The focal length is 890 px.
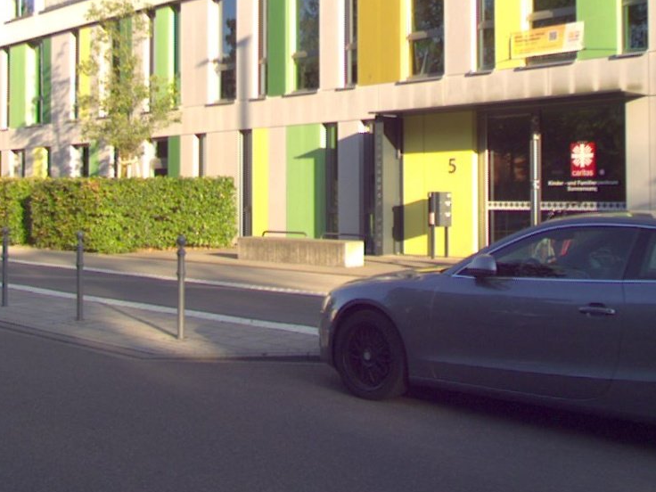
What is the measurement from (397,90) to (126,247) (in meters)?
7.17

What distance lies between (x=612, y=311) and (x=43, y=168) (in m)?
27.4

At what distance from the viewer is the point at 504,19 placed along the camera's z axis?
687 inches

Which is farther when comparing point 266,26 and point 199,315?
point 266,26

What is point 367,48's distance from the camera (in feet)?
65.2

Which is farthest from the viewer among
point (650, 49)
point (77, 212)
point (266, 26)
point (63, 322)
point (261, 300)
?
point (266, 26)

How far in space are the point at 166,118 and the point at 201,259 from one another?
3798 millimetres

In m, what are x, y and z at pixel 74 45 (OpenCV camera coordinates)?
(-8.43, -6.44, 28.70)

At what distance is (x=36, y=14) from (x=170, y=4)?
7776 mm

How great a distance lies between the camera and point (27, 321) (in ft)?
36.6

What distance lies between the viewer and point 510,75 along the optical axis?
17432 millimetres

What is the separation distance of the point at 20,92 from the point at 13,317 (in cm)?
2128

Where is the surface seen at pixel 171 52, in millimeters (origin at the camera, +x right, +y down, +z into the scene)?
(-4511, -5418, 25036)

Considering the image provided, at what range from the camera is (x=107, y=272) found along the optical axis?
58.7 ft

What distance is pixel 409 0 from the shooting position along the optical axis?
1948cm

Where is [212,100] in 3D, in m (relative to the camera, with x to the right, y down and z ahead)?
(-3.16, -3.86, 23.89)

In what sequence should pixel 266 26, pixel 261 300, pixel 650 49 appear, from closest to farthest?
pixel 261 300 → pixel 650 49 → pixel 266 26

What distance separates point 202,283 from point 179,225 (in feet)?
19.5

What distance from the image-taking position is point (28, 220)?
76.4 ft

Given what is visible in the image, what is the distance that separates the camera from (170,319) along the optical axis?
36.3 feet

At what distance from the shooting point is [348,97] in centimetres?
2034

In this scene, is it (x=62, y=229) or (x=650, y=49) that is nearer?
(x=650, y=49)
